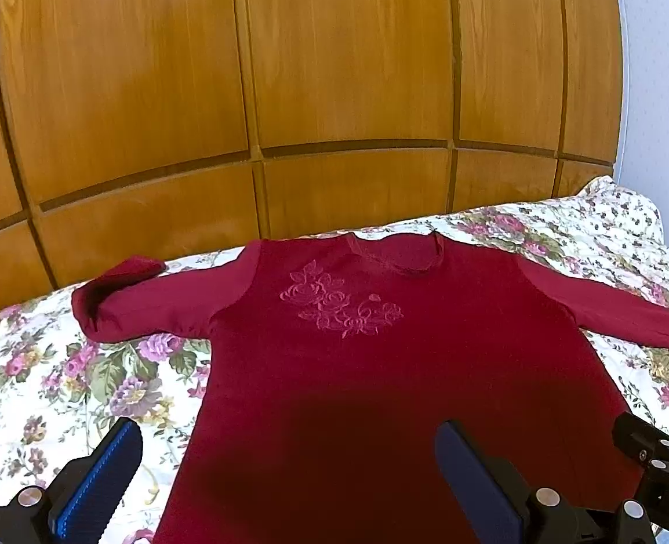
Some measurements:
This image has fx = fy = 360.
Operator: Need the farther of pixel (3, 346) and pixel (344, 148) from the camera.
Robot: pixel (344, 148)
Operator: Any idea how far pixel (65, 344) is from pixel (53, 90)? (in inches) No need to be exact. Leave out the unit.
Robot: 16
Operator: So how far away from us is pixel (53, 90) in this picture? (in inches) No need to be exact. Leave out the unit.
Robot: 15
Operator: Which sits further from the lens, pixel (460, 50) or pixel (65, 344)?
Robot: pixel (460, 50)
